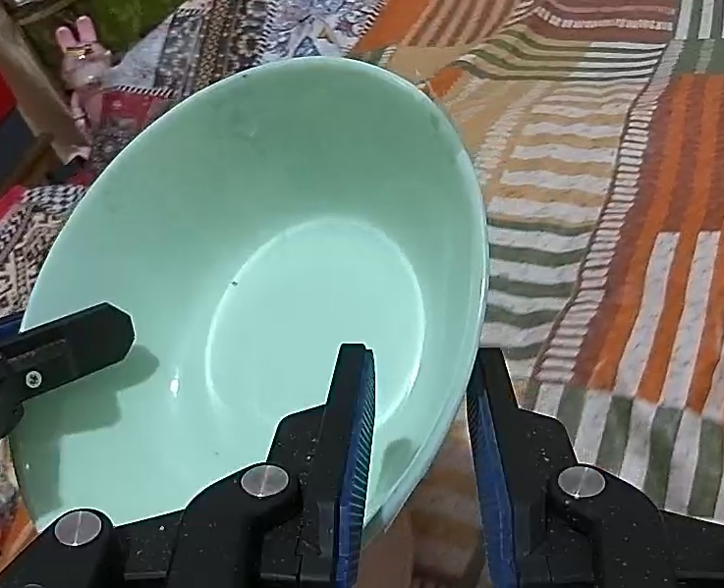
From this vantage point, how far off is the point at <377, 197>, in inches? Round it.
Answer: I'd estimate 7in.
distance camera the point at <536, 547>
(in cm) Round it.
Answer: The depth is 7cm.
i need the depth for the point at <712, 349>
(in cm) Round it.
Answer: Maybe 25cm.
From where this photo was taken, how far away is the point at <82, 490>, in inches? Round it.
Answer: The depth is 6in.
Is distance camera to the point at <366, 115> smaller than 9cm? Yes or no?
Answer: No
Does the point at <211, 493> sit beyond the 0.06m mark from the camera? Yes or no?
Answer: Yes
